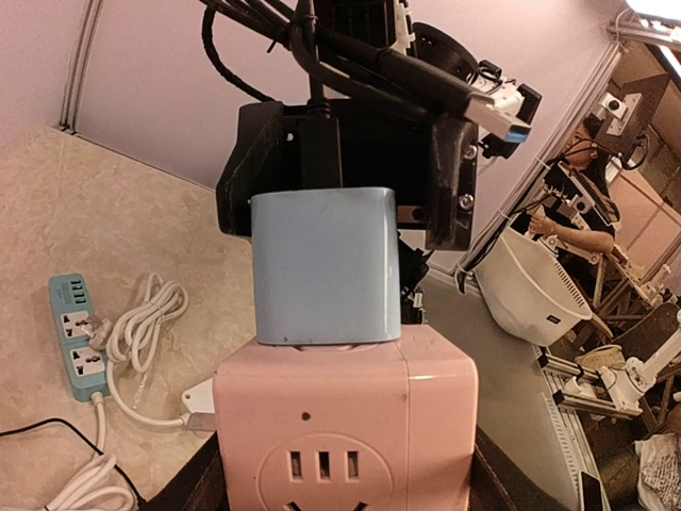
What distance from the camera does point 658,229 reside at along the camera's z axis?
9.990ft

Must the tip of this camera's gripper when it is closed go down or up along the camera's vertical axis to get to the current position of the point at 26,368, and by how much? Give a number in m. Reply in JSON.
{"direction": "down", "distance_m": 0.072}

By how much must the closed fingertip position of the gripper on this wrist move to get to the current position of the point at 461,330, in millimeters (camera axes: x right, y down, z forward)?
(249, 105, 659)

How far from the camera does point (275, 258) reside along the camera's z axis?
0.307 ft

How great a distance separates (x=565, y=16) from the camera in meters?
0.57

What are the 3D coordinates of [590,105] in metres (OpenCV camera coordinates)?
(0.543, -0.328, 0.654)

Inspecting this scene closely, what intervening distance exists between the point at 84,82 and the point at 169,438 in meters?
0.77

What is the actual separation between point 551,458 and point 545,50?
2.629ft

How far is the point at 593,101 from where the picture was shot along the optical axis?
0.65 m

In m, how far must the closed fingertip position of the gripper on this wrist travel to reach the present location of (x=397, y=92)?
0.10

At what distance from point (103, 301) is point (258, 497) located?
448mm

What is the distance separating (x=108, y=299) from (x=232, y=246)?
0.808ft

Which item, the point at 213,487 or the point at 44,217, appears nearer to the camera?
the point at 213,487

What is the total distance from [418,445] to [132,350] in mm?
343

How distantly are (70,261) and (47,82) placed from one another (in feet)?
1.46

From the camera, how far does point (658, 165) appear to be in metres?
3.25

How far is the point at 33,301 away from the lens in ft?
1.16

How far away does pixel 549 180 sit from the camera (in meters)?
0.77

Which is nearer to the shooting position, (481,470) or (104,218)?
(481,470)

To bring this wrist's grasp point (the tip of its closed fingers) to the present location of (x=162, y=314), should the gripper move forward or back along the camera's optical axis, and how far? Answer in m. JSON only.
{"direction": "forward", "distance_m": 0.322}

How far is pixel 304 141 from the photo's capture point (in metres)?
0.11

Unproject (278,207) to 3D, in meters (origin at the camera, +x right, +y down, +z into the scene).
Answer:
(-0.016, -0.012, 0.094)

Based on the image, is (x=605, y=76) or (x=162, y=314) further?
(x=605, y=76)

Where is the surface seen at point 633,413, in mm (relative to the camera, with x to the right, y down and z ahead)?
(817, 441, 765)

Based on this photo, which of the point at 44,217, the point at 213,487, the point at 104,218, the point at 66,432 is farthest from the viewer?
the point at 104,218

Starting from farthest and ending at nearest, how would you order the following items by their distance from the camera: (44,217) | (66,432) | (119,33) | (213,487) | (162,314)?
1. (119,33)
2. (44,217)
3. (162,314)
4. (66,432)
5. (213,487)

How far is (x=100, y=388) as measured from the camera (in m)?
0.31
